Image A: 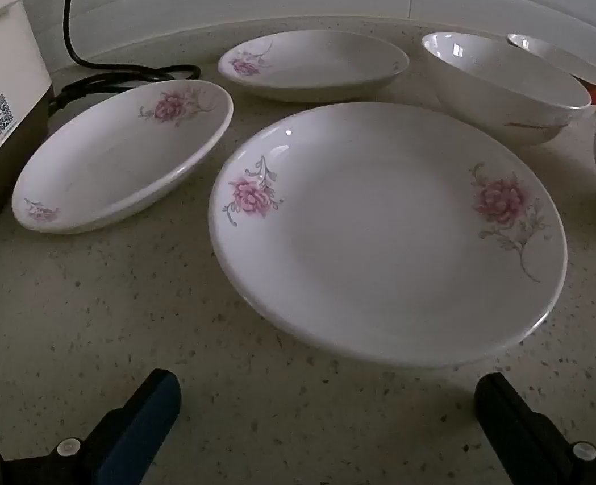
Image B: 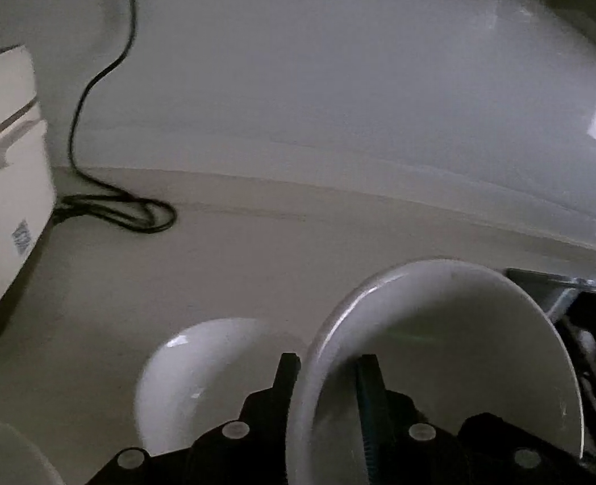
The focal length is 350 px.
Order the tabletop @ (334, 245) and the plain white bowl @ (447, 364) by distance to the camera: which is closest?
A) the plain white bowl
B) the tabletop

A

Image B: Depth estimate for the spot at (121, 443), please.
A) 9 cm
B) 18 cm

B

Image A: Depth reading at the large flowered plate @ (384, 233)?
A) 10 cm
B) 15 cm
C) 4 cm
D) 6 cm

B

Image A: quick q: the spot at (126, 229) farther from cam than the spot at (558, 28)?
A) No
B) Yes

A

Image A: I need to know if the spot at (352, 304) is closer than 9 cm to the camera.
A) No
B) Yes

A

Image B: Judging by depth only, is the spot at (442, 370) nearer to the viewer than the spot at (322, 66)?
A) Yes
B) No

A

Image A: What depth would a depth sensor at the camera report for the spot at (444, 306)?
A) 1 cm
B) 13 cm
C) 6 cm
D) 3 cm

B

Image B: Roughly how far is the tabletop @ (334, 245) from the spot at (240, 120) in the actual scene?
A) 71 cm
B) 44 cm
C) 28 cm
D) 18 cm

D

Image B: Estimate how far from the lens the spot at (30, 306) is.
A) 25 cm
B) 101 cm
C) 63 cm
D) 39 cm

A

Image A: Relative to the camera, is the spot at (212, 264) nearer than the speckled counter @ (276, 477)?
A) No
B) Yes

A

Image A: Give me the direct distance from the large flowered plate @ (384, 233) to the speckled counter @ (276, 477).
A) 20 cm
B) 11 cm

B

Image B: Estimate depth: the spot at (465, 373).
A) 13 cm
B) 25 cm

A

